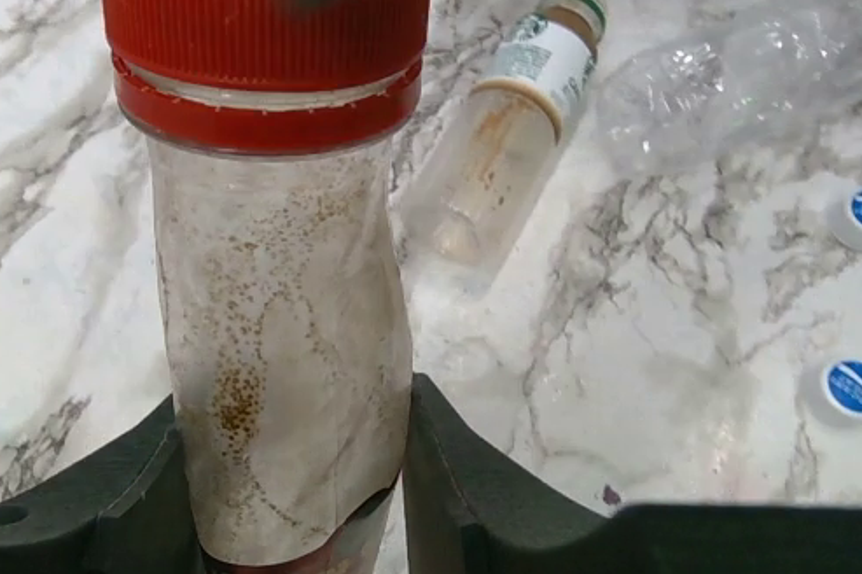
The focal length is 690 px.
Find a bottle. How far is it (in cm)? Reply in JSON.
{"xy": [467, 205], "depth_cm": 31.8}
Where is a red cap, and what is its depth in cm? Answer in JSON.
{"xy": [203, 13], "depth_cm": 7.0}
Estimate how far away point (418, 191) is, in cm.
33.6
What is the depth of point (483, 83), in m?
0.352
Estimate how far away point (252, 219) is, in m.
0.086
